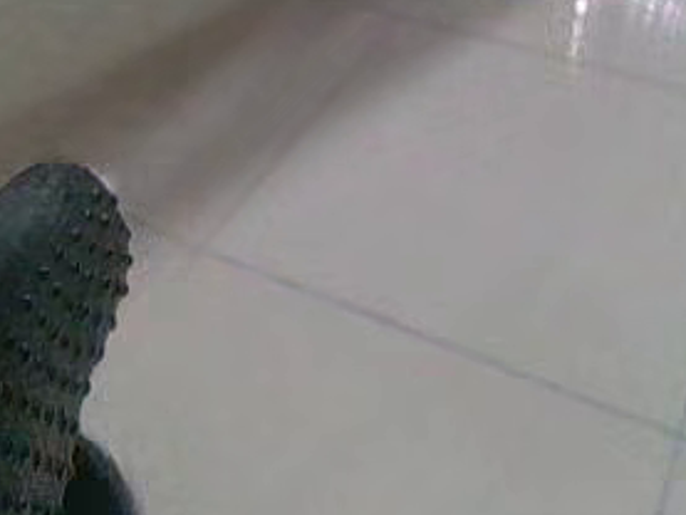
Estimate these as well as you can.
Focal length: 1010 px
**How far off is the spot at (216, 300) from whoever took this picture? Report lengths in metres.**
Around 1.067 m.

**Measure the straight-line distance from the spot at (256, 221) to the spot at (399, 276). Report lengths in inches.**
7.0 in

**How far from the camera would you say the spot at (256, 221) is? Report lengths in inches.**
It's about 45.0 in away.

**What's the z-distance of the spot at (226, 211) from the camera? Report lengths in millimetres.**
Estimated at 1151 mm.

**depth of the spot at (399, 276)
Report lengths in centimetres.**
Its depth is about 108.7 cm.

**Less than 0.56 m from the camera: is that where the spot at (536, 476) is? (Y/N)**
N.

